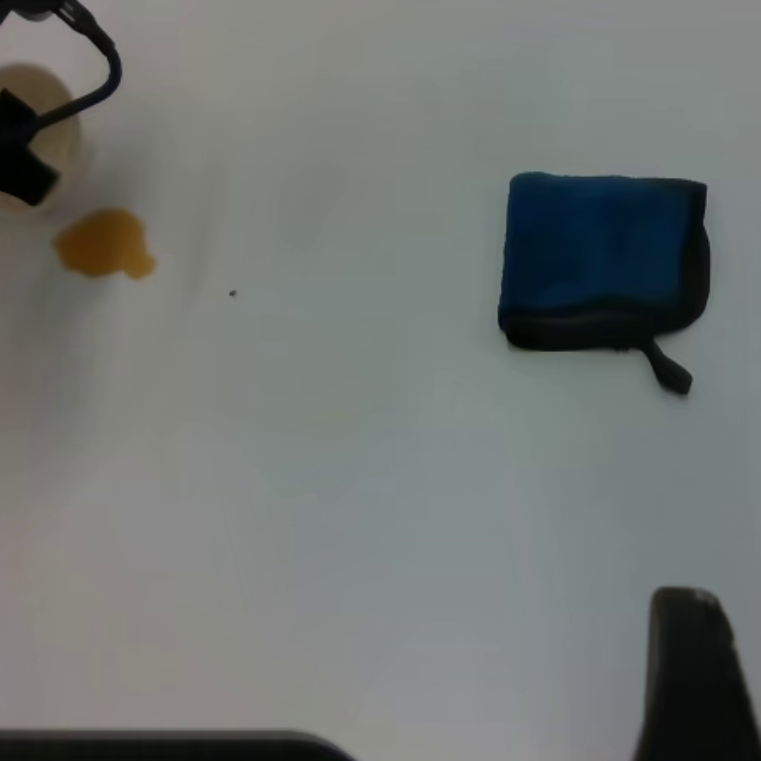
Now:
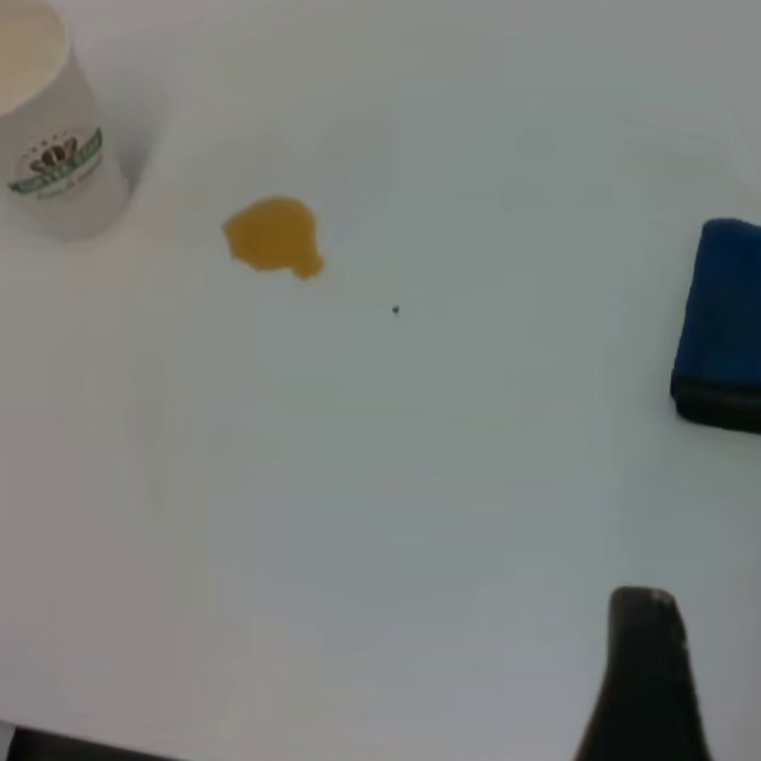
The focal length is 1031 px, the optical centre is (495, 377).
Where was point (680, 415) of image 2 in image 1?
[511, 344]
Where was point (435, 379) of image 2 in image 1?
[279, 349]
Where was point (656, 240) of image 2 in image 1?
[470, 202]
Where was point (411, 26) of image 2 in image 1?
[218, 47]
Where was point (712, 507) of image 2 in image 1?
[551, 419]
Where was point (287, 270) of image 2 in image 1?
[120, 274]
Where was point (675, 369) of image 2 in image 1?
[501, 304]
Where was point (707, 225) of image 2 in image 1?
[515, 179]
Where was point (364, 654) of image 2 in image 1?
[238, 605]
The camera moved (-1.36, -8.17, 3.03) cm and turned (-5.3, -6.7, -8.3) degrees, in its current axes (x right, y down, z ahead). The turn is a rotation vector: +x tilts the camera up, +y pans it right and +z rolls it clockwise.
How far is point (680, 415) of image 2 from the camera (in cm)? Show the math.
In image 1: (511, 344)
Lens distortion: small
Corrected for the turn = (511, 344) rotated by (5.3, 6.7, 8.3) degrees = (644, 259)
Disparity in y = 259 − 415 = -156 px
Pixels from centre = 259 − 377 = -118 px
Depth = (focal length × move down − pixels from centre × move ahead) / disparity = (1031 × (-8.17) − (-118) × 3.03) / (-156) = (-8423.27 − (-357.54)) / (-156) = -8065.73 / (-156) = 51.7 cm
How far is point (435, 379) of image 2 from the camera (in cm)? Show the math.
In image 1: (279, 349)
Lens distortion: small
Corrected for the turn = (279, 349) rotated by (5.3, 6.7, 8.3) degrees = (414, 233)
Disparity in y = 233 − 379 = -146 px
Pixels from centre = 233 − 377 = -144 px
Depth = (focal length × move down − pixels from centre × move ahead) / disparity = (1031 × (-8.17) − (-144) × 3.03) / (-146) = (-8423.27 − (-436.32)) / (-146) = -7986.95 / (-146) = 54.7 cm
